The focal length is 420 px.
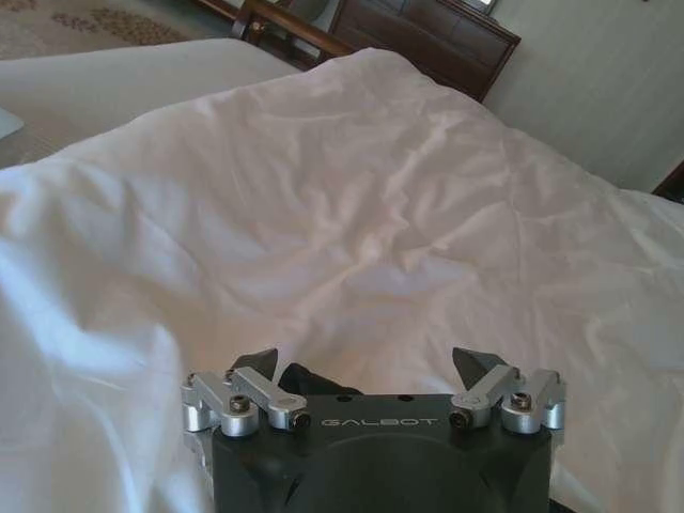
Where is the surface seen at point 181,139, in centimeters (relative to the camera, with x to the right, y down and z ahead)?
(-14.4, -10.8, 36.9)

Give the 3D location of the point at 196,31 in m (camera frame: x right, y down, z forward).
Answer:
(-0.957, -1.485, 2.697)

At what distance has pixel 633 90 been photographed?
2896 mm

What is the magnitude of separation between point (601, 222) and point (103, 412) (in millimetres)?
993

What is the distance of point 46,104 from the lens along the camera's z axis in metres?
0.68

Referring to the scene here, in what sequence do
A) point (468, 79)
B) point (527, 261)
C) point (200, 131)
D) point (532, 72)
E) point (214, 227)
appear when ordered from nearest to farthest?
point (214, 227) < point (200, 131) < point (527, 261) < point (468, 79) < point (532, 72)

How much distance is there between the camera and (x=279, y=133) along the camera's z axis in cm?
51.6

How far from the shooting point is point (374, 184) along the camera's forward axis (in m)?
0.57

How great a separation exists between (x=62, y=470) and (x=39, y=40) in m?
2.20

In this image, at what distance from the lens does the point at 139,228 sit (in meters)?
0.29

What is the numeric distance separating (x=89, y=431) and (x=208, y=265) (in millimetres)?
140

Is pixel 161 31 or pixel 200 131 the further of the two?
pixel 161 31

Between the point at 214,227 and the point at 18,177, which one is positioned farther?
the point at 214,227

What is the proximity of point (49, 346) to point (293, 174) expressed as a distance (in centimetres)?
30.3

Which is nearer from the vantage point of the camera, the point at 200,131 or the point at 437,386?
the point at 437,386

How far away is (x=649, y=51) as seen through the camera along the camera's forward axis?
9.110 ft

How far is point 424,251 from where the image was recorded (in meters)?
0.47

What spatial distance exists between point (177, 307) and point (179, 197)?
0.10 m

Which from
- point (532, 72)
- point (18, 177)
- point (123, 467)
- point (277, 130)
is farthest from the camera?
point (532, 72)

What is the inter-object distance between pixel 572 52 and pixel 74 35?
9.822ft

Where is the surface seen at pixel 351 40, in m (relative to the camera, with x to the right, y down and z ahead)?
(0.042, -1.463, 2.769)

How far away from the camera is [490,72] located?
265.9 cm

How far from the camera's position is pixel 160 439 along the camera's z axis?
0.697 ft
